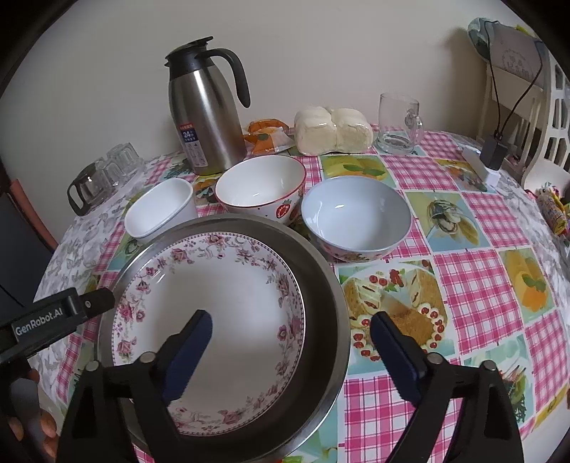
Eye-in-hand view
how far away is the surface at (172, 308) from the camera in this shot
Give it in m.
It's about 0.191 m away.
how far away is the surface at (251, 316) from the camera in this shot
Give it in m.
It's about 0.180 m away.
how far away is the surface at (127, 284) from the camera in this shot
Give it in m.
It's about 0.178 m away.
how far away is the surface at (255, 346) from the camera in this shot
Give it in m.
It's about 0.164 m away.
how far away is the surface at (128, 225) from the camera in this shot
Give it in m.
It's about 0.243 m away.
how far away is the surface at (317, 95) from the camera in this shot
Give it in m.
It's about 0.444 m away.
